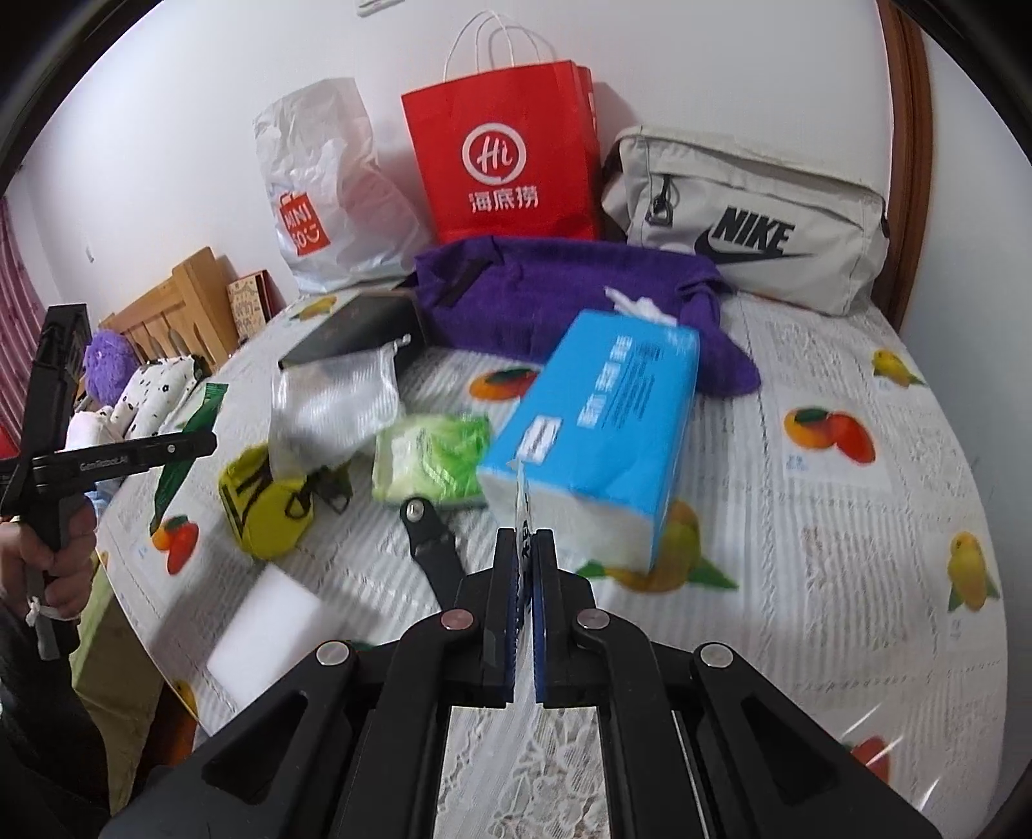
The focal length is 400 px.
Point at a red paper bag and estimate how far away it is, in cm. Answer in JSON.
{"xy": [507, 144], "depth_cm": 39.0}
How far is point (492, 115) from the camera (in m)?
0.365
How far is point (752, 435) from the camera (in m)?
0.244
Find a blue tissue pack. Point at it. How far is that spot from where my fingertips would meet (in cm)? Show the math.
Where the fingertips would meet: at (528, 548), depth: about 12.9 cm
Blue tissue pack: at (596, 432), depth: about 18.6 cm
Ahead = object depth - fingertip depth = 18.6 - 12.9 = 5.7 cm
Right of the fingertips: about 3.3 cm
Down from the fingertips: about -4.0 cm
Distance = sqrt(ahead^2 + right^2 + down^2) = sqrt(5.7^2 + 3.3^2 + (-4.0)^2) = 7.7 cm
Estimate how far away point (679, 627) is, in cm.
16.7
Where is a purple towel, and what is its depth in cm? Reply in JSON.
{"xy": [496, 295], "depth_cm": 42.5}
